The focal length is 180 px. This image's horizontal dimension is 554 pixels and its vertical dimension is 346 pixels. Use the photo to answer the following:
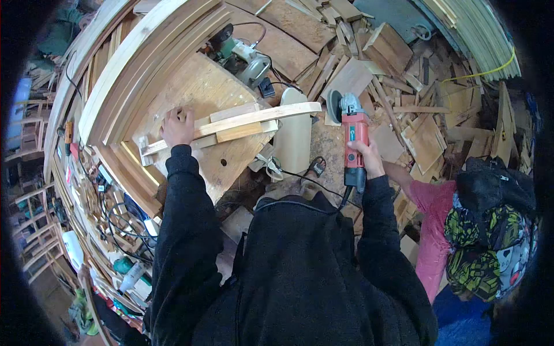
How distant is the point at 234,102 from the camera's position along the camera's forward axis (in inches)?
17.06

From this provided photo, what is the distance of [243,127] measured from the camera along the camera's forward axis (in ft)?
1.349

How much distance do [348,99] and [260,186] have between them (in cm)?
94.7

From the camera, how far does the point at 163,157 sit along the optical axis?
0.463m

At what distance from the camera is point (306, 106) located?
0.401m

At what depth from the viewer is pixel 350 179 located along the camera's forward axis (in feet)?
1.325

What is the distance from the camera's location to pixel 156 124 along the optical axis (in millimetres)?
442

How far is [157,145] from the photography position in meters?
0.423

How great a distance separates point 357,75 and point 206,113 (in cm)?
106.8

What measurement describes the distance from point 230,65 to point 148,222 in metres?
0.754

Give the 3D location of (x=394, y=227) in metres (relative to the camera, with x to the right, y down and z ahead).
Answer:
(0.271, 0.129, 0.332)

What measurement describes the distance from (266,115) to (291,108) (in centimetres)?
6.1

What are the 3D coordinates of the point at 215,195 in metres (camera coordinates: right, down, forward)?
(-0.175, 0.064, 0.481)

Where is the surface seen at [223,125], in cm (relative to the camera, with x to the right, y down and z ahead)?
(-13.0, -11.3, 40.1)

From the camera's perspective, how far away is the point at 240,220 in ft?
3.211

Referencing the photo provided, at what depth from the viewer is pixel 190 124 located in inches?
15.23
